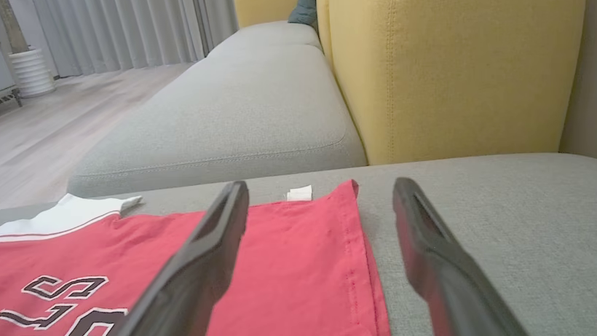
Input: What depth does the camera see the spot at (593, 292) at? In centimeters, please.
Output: 24.0 centimetres
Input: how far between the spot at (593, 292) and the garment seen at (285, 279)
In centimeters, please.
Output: 22.3 centimetres
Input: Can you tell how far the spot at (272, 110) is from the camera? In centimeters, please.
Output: 73.6 centimetres
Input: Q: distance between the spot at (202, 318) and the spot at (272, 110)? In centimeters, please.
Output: 67.8 centimetres
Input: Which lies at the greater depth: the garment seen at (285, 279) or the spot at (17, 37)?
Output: The spot at (17, 37)
